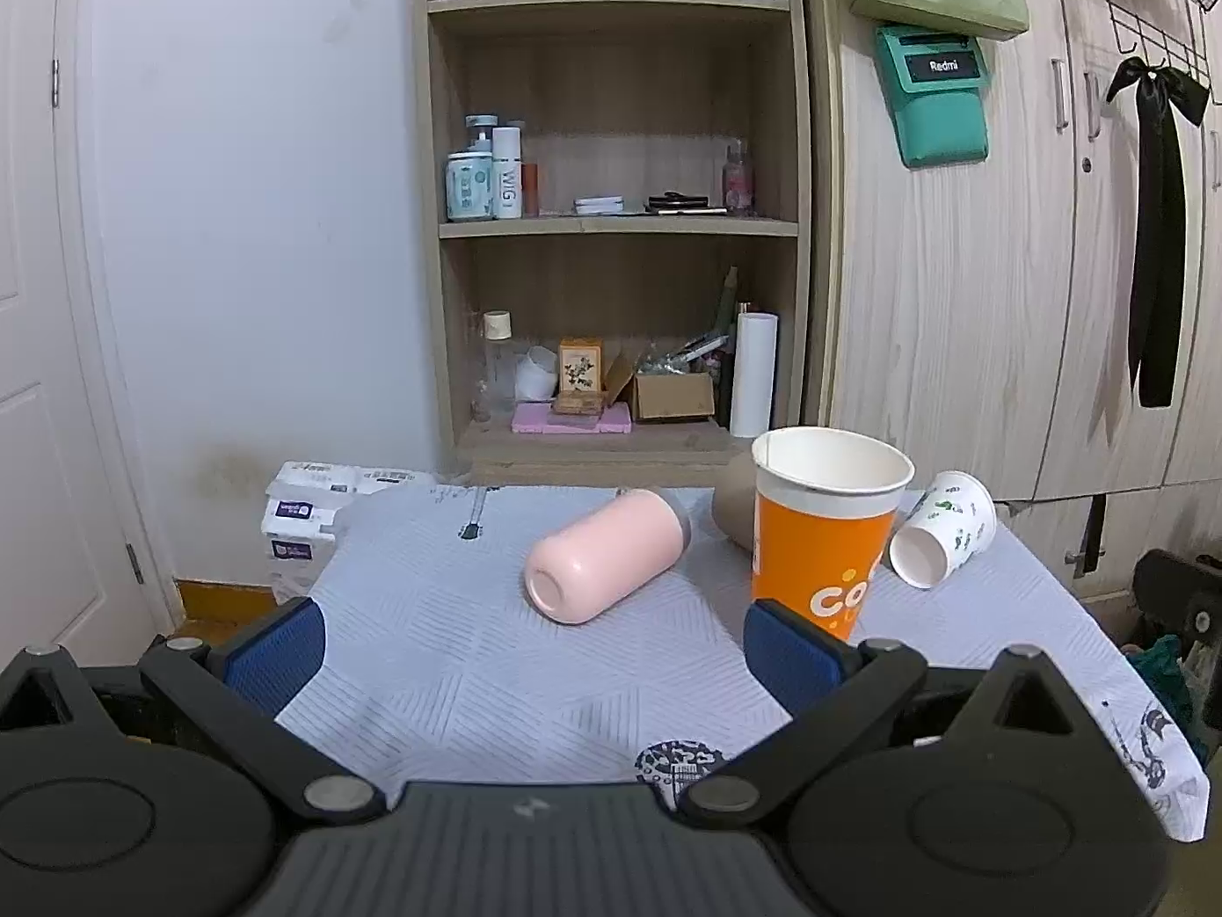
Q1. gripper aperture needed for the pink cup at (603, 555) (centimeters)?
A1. 6.2 cm

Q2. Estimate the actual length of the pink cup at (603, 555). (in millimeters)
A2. 124 mm

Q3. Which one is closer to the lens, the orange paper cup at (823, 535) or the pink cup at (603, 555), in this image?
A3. the orange paper cup

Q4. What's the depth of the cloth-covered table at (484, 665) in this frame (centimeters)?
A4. 38.3 cm

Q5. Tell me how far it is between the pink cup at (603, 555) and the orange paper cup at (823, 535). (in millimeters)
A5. 148 mm

